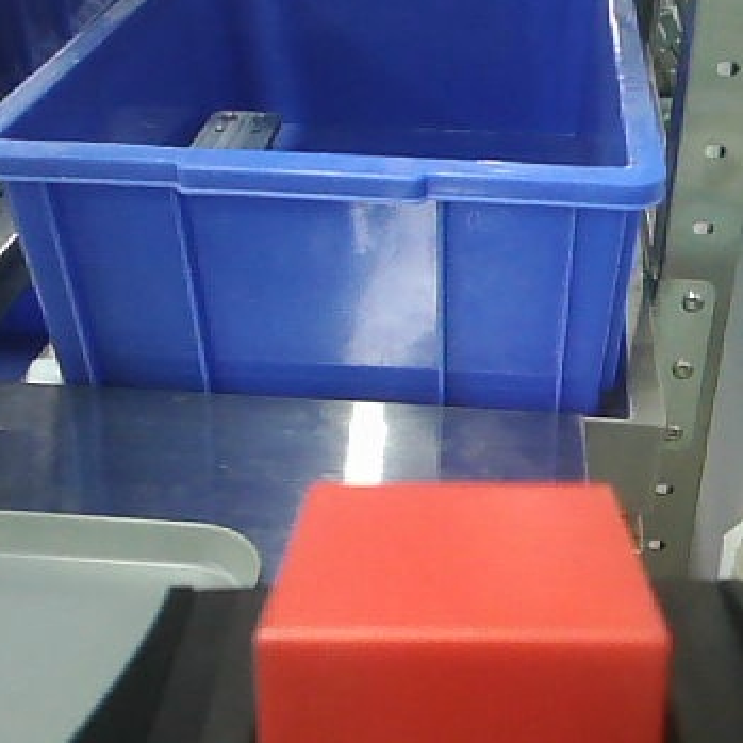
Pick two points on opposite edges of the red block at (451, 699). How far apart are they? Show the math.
Actual size ≈ 3.1 cm
Endpoints: (258, 699), (663, 699)
Apparent size = 663 − 258 = 405 px
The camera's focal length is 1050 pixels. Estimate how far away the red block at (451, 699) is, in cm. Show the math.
Depth = focal length × actual size / apparent size = 1050 × 3.1 / 405 = 8.0 cm
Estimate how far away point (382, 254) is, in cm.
54.1
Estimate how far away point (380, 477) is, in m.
0.53
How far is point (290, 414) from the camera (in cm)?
56.8
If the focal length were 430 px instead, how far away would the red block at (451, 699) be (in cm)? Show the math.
Depth = focal length × actual size / apparent size = 430 × 3.1 / 405 = 3.3 cm
